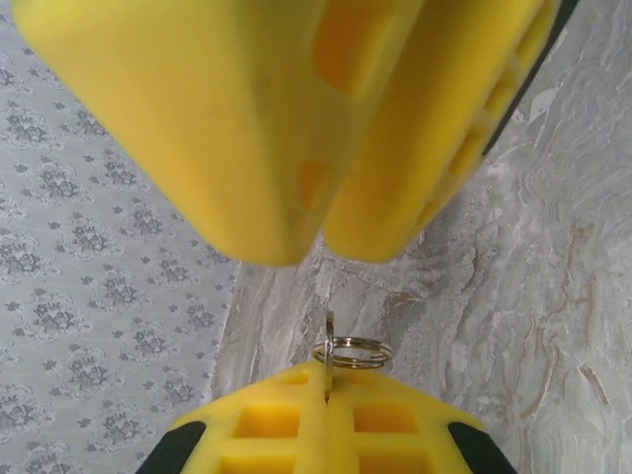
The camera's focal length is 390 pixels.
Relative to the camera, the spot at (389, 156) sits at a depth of 7.0cm.
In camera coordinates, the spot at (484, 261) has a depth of 32.1cm.
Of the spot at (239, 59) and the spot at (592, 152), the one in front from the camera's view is the spot at (239, 59).
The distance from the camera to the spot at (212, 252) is 68.7cm.
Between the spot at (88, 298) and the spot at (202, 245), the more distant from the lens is the spot at (202, 245).
